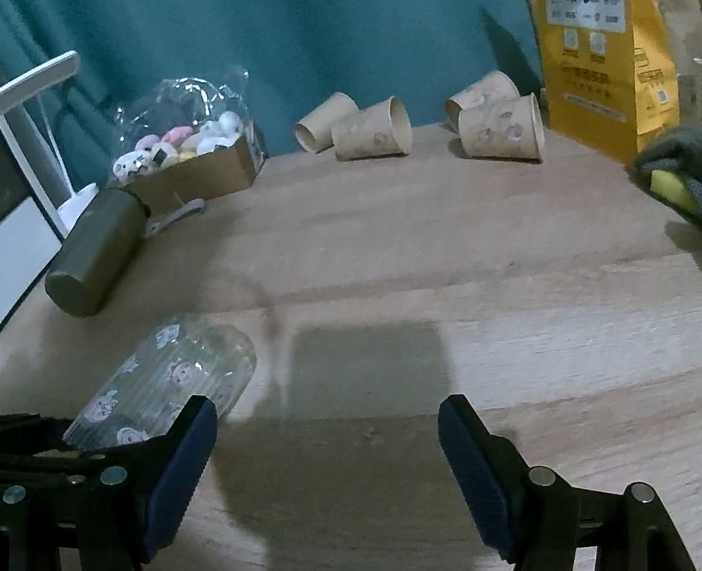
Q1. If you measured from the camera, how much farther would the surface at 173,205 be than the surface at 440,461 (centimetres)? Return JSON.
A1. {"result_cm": 33.4}

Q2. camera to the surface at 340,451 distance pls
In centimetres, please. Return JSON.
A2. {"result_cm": 18.0}

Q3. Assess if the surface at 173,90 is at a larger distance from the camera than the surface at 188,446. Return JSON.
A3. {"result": true}

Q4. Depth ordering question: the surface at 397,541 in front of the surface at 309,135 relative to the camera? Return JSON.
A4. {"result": true}

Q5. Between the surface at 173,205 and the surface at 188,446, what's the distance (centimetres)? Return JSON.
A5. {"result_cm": 48.9}

